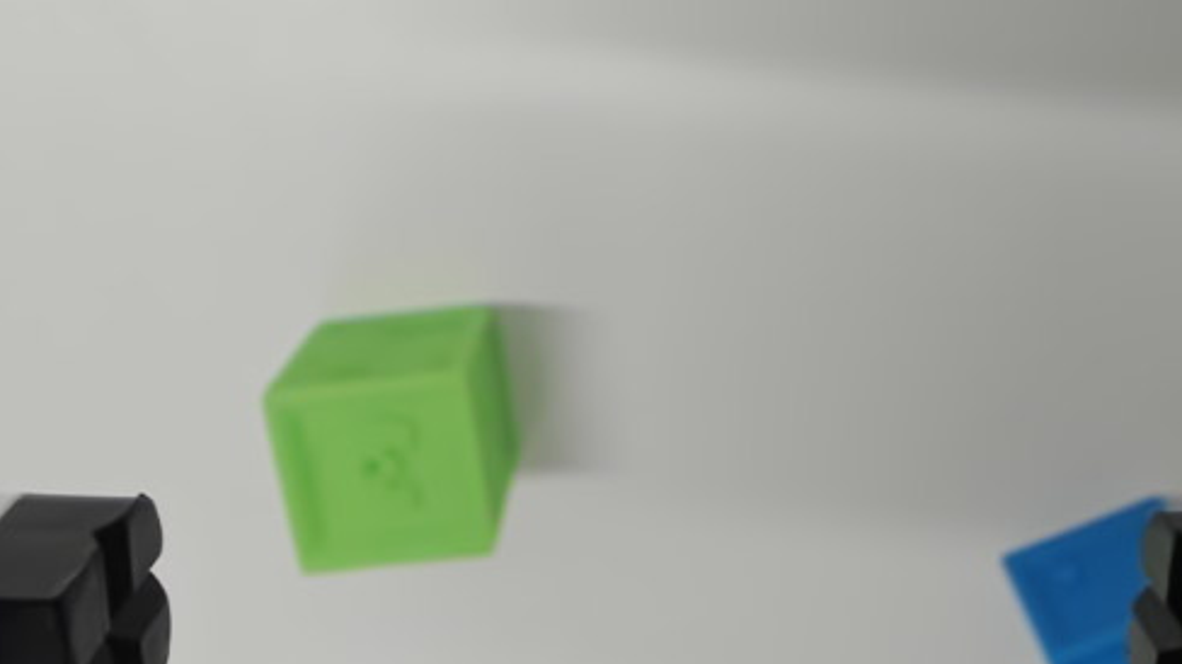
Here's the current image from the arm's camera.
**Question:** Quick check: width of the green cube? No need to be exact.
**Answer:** 7 cm

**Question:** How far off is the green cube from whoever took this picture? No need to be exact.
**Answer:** 33 cm

